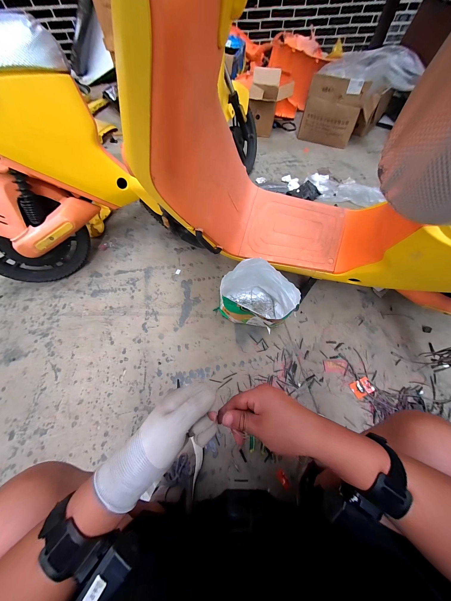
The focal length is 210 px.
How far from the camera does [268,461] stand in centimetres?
65.8

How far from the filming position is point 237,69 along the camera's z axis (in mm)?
1897

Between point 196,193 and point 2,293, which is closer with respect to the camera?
point 196,193

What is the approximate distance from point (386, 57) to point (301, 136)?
545 millimetres

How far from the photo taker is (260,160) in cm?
139.0

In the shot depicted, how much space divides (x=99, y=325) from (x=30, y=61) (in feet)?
2.729

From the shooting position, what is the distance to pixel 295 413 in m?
0.248

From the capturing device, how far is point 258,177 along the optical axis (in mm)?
1314

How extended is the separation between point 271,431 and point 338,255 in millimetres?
628

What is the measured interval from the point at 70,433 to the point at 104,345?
305 millimetres

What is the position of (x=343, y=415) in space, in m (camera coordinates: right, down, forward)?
(0.414, 0.402, 0.718)

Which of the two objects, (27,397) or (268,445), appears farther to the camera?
(27,397)

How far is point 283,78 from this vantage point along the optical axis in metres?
1.646

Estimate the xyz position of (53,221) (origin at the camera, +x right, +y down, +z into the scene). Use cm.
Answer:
(-63.5, -29.2, 75.7)

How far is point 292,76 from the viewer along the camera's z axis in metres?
1.618

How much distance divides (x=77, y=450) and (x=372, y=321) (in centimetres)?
120.1

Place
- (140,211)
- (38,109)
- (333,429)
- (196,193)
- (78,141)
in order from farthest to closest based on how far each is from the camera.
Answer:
1. (140,211)
2. (78,141)
3. (38,109)
4. (196,193)
5. (333,429)

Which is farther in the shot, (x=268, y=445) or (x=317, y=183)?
(x=317, y=183)

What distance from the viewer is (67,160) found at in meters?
0.724

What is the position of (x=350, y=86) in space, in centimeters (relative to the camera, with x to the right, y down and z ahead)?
(74.3, -127.3, 122.0)

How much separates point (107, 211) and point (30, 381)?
0.876 metres

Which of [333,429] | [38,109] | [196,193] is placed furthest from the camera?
[38,109]

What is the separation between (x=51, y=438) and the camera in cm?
68.9
